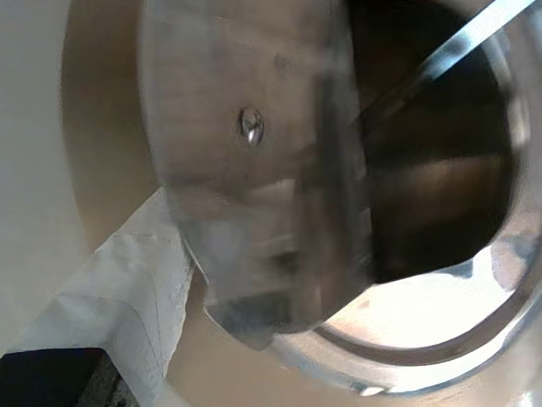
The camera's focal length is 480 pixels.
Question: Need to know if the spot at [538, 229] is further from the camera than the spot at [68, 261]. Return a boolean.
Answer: true

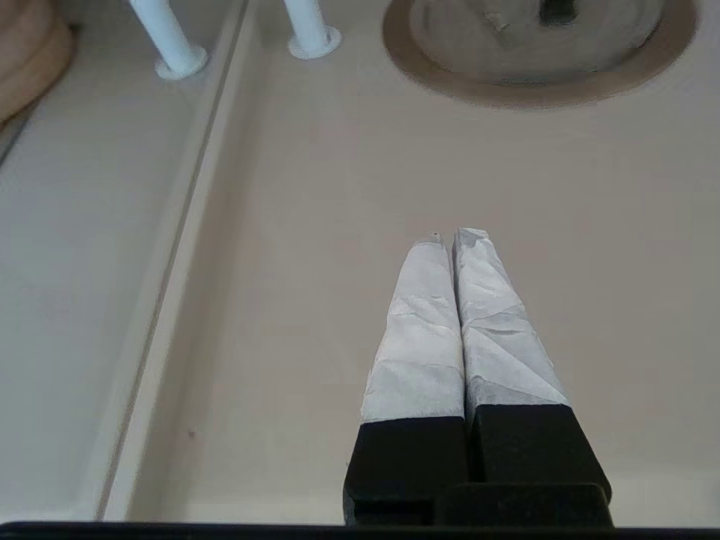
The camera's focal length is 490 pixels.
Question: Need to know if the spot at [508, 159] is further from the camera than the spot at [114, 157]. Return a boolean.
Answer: false

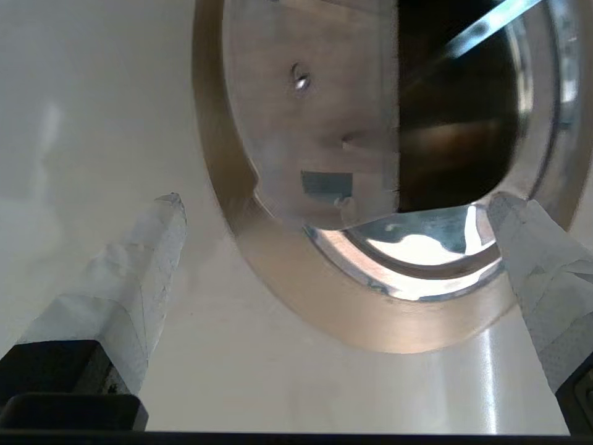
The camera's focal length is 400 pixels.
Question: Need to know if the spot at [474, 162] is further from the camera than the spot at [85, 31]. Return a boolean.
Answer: true

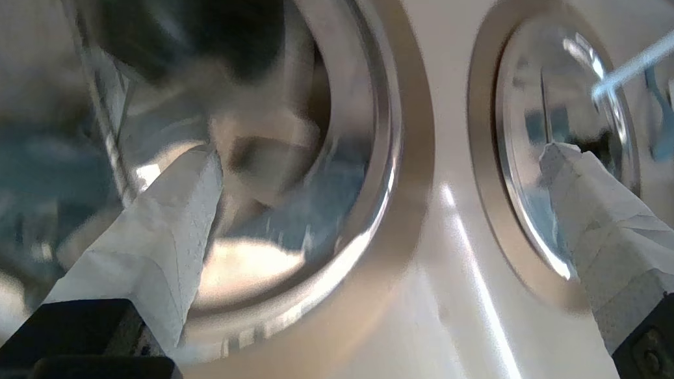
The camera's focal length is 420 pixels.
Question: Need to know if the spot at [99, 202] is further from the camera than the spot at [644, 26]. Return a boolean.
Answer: false

